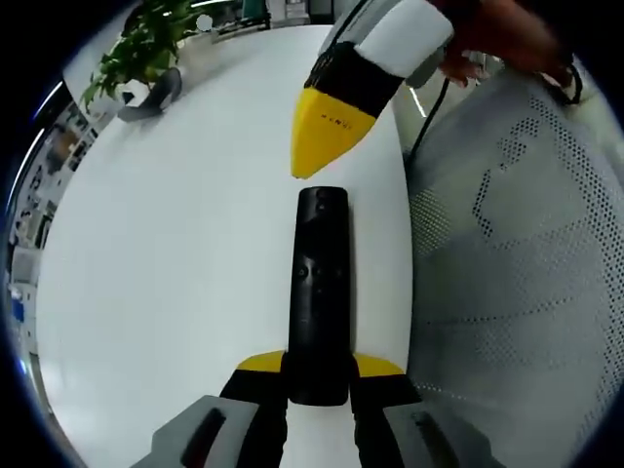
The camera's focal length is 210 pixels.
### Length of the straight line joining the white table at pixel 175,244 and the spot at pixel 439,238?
22.4 cm

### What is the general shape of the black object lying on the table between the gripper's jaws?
Long and narrow, like a bar

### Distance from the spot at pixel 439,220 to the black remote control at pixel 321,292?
11.0 cm

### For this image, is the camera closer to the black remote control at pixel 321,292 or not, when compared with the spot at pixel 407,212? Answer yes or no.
yes

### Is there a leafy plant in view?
Yes, there is

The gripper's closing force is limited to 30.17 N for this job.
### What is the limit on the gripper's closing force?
30.17 N

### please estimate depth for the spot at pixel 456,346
11.4 cm

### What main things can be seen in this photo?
A table, a plant, a long black object, yellow-tipped grippers, a person's hand and a grey perforated surface

